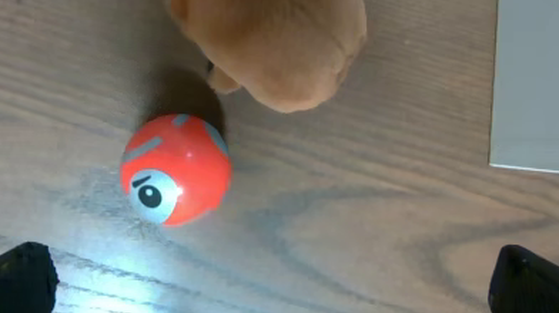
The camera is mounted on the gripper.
Query: Suppose the robot wants the eye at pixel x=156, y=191 dead centre in its view. Should it rotate the camera right or left?
Result: Left.
Query: To push the orange ball away from the gripper, which side of it should your hand go on, left or right, as seen from the camera?
Result: Right.
Query: Would shoving the orange ball leftward bring it closer to the middle of the picture?
Result: No.
Query: To slide the eye away from the brown plush toy, which way should I push it, left or right, from the camera's view?
Result: Left.
Query: A scanner reads this picture one horizontal line at a time, beginning with the bottom line. Which of the brown plush toy or the eye does it reach first?
Result: The eye.
